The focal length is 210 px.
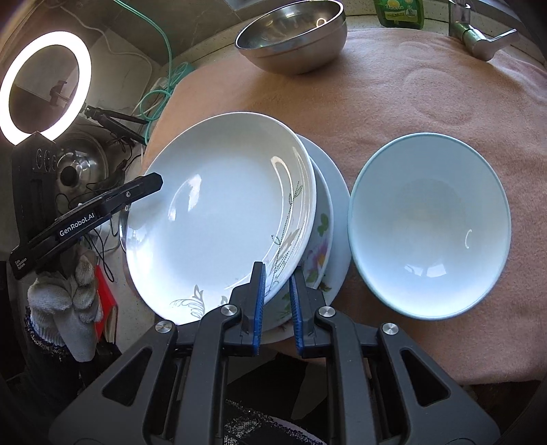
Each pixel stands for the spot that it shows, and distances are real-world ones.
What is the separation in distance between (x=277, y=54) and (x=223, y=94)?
148 mm

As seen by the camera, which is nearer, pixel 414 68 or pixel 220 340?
pixel 220 340

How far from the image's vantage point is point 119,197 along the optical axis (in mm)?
143

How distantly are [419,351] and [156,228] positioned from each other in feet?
0.728

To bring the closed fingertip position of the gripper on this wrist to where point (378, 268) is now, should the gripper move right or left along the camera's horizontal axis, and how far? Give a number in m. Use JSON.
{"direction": "right", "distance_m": 0.057}

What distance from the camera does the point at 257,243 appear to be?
15.1 centimetres

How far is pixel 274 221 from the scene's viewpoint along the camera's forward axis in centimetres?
15.1

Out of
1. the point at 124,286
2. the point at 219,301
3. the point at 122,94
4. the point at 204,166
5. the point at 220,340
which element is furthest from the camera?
the point at 122,94

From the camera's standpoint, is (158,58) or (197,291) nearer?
(197,291)

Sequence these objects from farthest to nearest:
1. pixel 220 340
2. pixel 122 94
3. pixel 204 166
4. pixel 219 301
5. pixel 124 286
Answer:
pixel 122 94 → pixel 124 286 → pixel 204 166 → pixel 219 301 → pixel 220 340

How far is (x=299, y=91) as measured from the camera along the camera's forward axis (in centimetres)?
22.0

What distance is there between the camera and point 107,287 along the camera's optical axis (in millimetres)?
412

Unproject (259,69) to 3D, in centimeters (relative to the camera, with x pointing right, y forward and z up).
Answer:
(-2.3, 26.8, 22.6)

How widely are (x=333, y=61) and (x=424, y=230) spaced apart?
0.231m

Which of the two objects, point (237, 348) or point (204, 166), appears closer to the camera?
point (237, 348)

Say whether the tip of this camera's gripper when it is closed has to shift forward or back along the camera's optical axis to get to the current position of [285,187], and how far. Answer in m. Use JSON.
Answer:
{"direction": "forward", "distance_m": 0.022}

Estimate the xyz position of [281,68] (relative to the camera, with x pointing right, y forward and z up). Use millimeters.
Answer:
(8, 201, 170)

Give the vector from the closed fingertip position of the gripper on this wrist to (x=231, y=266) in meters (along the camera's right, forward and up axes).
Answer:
(-0.034, 0.025, -0.002)

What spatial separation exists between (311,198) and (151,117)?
573 mm

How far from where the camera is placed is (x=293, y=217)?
0.138 meters

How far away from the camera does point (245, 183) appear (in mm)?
170

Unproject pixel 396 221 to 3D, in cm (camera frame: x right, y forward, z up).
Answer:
(7.8, 12.0, -0.4)

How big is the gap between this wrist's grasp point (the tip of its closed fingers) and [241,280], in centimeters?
3.2

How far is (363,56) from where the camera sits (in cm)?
19.3

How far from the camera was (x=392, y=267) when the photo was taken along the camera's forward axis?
109 millimetres

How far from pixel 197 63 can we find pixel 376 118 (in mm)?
572

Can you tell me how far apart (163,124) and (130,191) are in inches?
10.96
